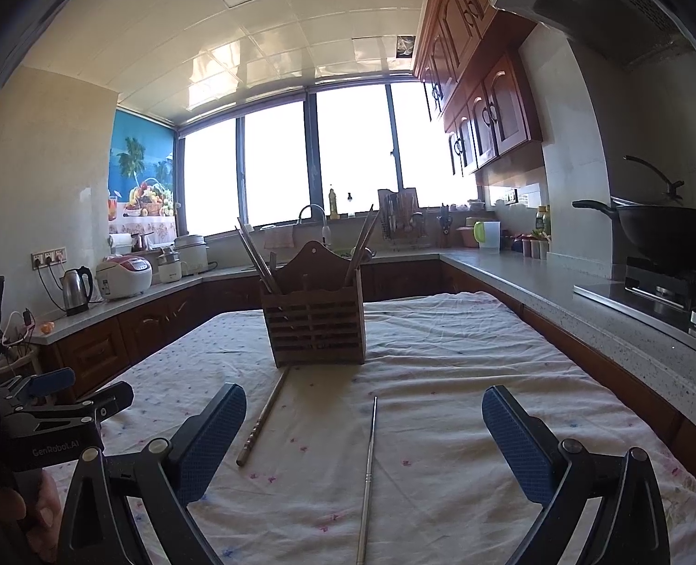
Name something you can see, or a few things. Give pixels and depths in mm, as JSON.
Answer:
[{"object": "metal chopstick", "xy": [368, 476], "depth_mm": 188}]

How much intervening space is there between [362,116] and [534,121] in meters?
1.612

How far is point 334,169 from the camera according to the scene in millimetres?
2137

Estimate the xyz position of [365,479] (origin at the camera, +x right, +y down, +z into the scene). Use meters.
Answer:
(0.012, 0.156, 0.186)

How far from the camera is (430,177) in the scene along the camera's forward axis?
80.79 inches

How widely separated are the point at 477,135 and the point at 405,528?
1609 millimetres

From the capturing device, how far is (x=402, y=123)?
6.623 feet

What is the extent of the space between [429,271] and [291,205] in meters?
1.316

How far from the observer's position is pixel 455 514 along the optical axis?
13.5 centimetres

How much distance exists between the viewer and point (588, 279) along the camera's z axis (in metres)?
0.536

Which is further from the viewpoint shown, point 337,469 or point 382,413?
point 382,413

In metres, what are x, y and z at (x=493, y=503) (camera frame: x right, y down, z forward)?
(0.100, 0.153, 0.134)

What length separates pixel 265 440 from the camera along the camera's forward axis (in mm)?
245

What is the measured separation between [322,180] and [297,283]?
1898 mm

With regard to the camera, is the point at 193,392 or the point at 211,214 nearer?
the point at 193,392

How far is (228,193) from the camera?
2.262m

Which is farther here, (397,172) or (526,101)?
(397,172)

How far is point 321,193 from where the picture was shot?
2.168m
